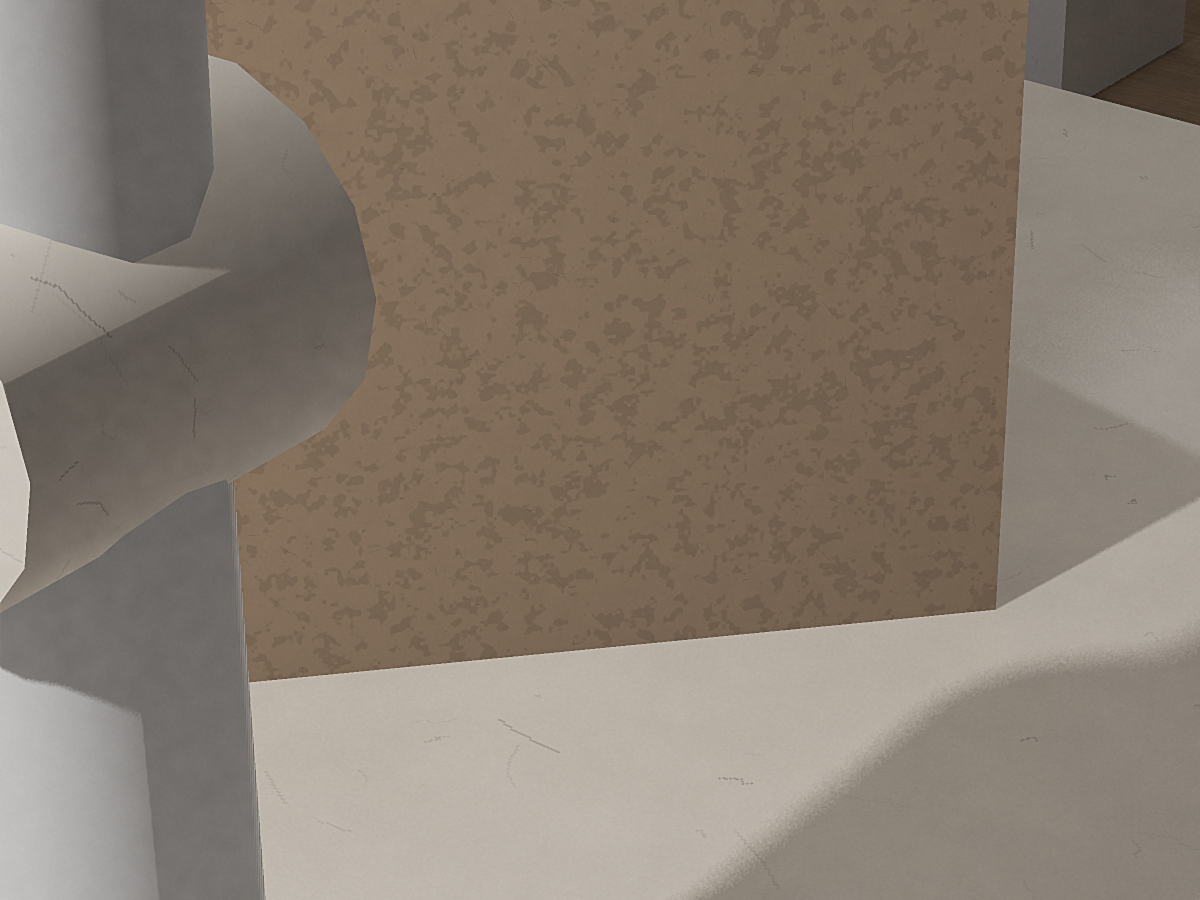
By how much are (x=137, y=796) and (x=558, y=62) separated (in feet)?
0.819

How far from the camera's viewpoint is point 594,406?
0.741 m

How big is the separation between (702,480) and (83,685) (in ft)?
0.938

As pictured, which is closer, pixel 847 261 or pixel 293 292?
pixel 293 292

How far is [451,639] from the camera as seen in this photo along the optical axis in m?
0.764

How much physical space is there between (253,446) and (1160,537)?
0.379 meters

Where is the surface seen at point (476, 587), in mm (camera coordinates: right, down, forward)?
(-29, 32, 758)

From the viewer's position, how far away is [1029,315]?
3.041 feet

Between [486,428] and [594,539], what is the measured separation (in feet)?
0.132

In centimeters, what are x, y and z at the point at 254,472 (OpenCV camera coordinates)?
(-7.8, 0.5, 73.4)

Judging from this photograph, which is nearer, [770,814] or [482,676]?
[770,814]

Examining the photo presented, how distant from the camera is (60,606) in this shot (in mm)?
482

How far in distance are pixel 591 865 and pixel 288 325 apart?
243mm

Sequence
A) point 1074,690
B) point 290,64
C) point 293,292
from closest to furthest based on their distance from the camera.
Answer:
point 293,292 < point 290,64 < point 1074,690

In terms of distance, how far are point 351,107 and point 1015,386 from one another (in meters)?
0.261

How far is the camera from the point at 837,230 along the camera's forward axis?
0.730 m

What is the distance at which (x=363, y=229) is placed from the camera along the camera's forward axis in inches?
27.97

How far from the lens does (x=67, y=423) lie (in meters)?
0.449

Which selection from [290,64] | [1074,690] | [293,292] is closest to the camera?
[293,292]

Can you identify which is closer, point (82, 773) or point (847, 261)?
point (82, 773)

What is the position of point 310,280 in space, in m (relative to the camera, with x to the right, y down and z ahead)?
(-0.043, -0.025, 0.484)

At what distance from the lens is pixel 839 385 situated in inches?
29.47

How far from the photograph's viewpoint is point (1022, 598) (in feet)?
2.590
